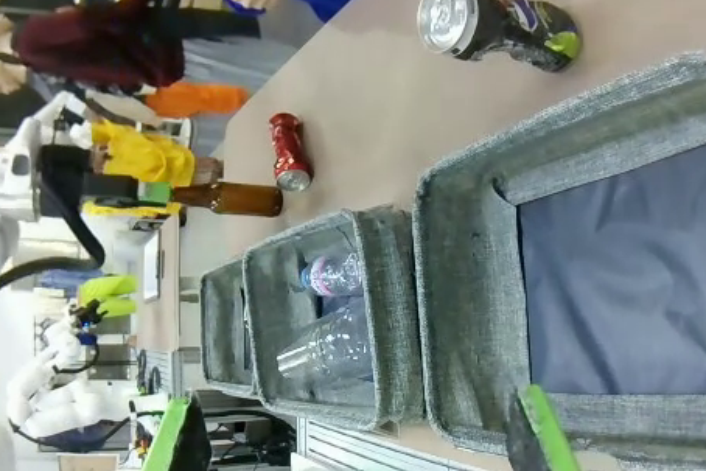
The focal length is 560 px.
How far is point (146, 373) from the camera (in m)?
2.726
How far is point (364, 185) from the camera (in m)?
0.708
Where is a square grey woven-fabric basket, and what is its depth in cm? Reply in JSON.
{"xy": [688, 103], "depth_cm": 29.3}
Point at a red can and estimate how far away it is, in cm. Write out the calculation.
Position in the image: (294, 173)
Edge pixels: (287, 114), (295, 190)
Apparent size = sqrt((295 - 287)^2 + (190 - 114)^2) = 76 px
Real size ≈ 12.3 cm
Depth = focal length * real size / apparent size = 560 * 12.3 / 76 = 90.6 cm
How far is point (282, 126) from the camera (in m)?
0.865
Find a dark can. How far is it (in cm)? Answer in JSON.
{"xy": [467, 22], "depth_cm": 35.1}
